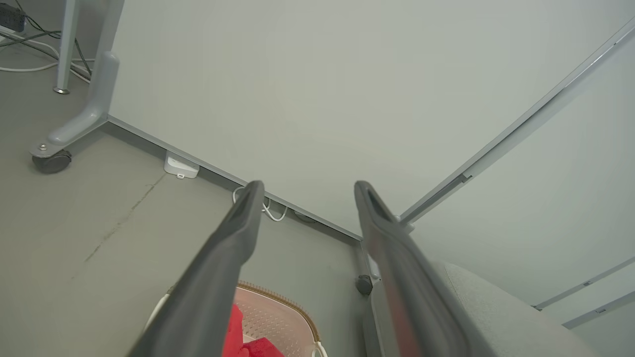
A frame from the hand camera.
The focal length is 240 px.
I'd like to know the distance between pixel 82,248 and pixel 299,286. I need it in millimeters.
517

Pixel 137,67: more than 800 millimetres from the lens or not? (yes/no)
no

hey which is further back, pixel 82,248 or pixel 299,286
pixel 299,286

